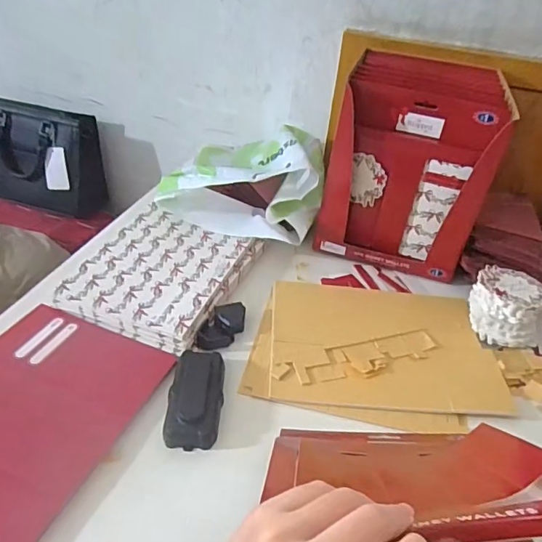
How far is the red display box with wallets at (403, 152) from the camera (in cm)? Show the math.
Endpoints: (443, 61), (393, 269)
Real span ~ 29.6 cm
Span in the image = sqrt((443 - 393)**2 + (269 - 61)**2) = 214 px
Focal length ~ 480 px
Distance from the camera = focal length * real span / span in the image = 480 * 29.6 / 214 = 66.4 cm
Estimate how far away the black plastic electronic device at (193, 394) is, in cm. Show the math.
Endpoints: (203, 352), (187, 451)
Real span ~ 10.1 cm
Span in the image = sqrt((203 - 187)**2 + (451 - 352)**2) = 100 px
Distance from the camera = focal length * real span / span in the image = 480 * 10.1 / 100 = 48.5 cm
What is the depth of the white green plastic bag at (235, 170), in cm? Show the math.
Endpoints: (156, 187), (323, 187)
Real span ~ 26.1 cm
Span in the image = 323 - 156 = 167 px
Distance from the camera = focal length * real span / span in the image = 480 * 26.1 / 167 = 75.0 cm
